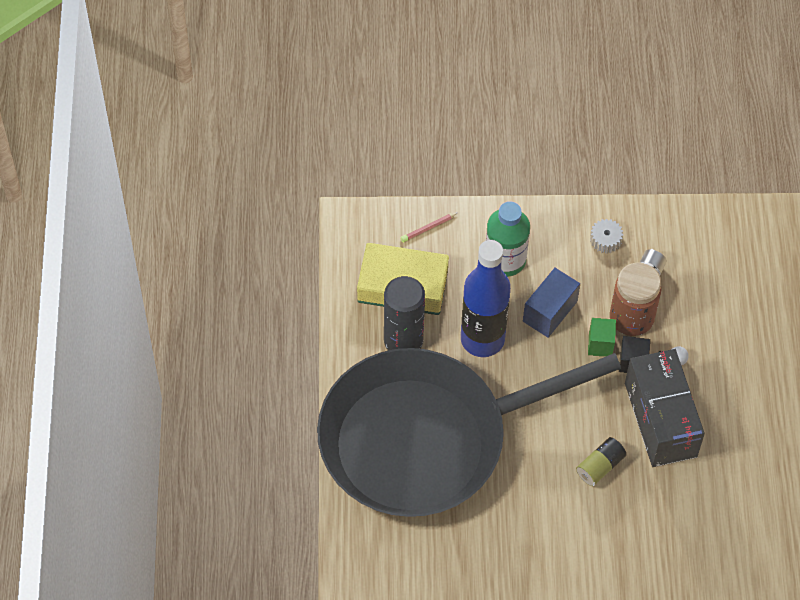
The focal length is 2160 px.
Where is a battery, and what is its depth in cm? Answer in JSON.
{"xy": [601, 461], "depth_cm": 276.8}
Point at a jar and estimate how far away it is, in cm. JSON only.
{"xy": [636, 299], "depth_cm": 280.6}
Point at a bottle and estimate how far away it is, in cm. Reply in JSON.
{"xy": [485, 303], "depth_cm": 275.1}
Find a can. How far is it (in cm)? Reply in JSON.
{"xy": [404, 313], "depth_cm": 276.4}
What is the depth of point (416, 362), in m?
2.838
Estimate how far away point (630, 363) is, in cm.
279.9
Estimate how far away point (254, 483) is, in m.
3.484
